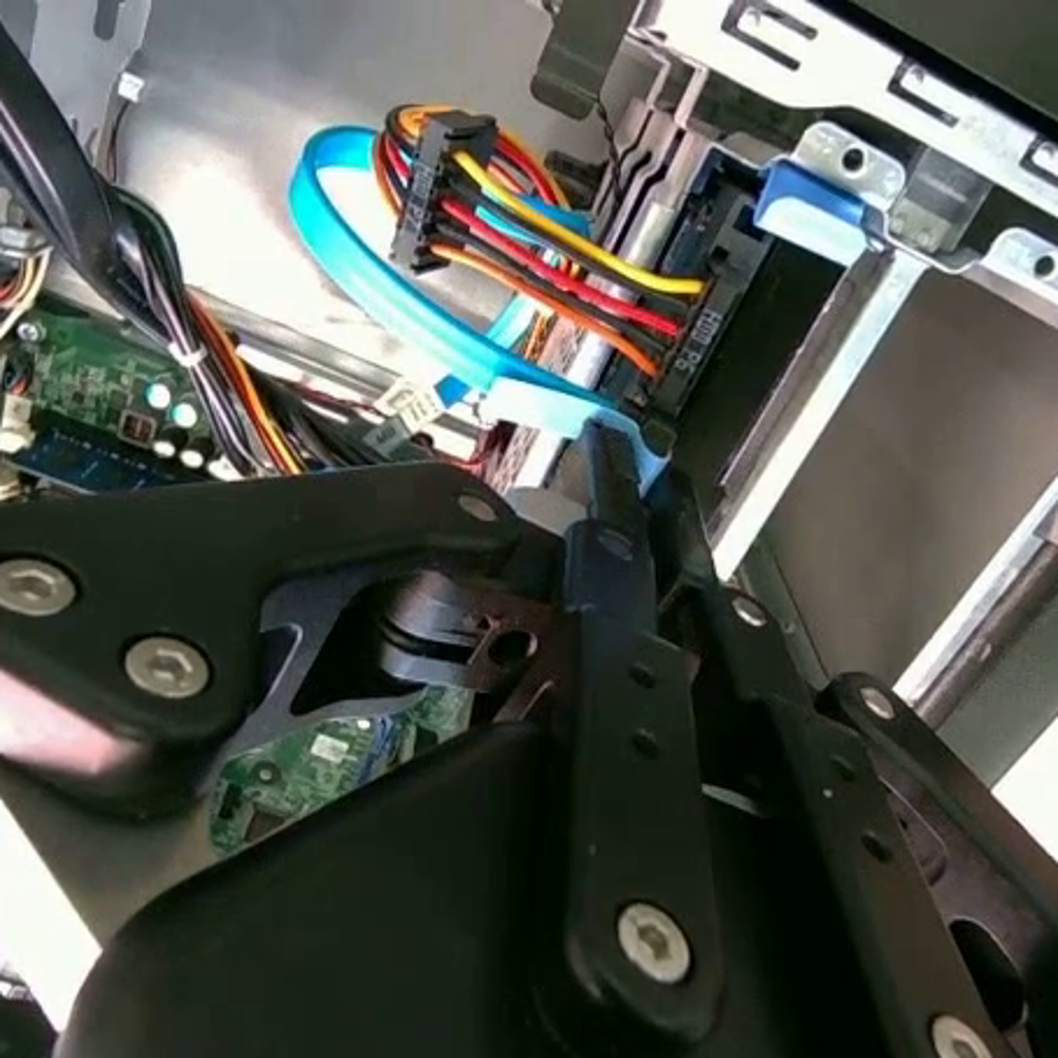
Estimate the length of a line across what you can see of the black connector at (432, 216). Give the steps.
Actual size ≈ 2.6 cm
Edges: (414, 273), (467, 114)
Size in pixels = √((467 - 414)² + (273 - 114)²) = 168 px
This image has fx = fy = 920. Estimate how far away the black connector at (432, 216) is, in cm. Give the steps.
Distance from the camera = focal length · actual size / size in pixels = 920 · 2.6 / 168 = 14.2 cm
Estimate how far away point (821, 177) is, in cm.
13.8
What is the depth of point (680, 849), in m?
0.073
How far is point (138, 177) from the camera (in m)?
0.283
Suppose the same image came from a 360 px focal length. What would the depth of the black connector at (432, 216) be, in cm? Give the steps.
Distance from the camera = focal length · actual size / size in pixels = 360 · 2.6 / 168 = 5.6 cm
